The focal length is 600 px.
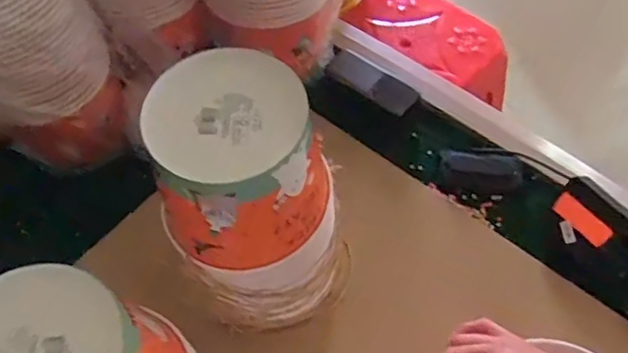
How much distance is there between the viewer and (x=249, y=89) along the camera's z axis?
0.48m

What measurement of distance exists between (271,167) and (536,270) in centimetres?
39.2

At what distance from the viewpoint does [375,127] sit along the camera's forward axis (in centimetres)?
77.0

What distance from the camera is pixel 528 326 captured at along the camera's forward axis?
657mm

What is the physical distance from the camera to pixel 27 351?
396mm

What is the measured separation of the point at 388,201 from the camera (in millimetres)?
737

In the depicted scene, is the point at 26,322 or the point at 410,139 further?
the point at 410,139

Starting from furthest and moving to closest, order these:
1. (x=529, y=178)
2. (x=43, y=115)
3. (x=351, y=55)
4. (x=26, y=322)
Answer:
(x=351, y=55) > (x=529, y=178) > (x=43, y=115) > (x=26, y=322)

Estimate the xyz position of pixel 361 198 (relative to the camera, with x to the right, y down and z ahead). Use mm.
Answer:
(58, 27, 736)

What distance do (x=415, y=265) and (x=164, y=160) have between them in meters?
0.37

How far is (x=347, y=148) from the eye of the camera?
29.92 inches

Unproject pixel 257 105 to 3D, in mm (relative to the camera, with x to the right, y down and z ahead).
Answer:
(-44, -56, 471)

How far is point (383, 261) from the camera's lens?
70.2 centimetres

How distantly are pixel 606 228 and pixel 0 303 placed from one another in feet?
1.90

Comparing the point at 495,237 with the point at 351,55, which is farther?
the point at 351,55

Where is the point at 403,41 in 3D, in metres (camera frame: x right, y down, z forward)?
(0.165, -0.250, 1.100)

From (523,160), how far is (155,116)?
1.576 ft

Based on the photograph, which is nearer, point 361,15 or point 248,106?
point 248,106

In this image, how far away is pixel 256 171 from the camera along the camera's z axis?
436mm

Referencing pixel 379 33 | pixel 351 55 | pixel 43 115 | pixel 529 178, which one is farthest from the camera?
pixel 379 33

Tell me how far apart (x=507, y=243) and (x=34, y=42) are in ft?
1.82

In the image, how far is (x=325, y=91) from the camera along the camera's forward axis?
78.5 centimetres

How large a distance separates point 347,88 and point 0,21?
1.345 feet
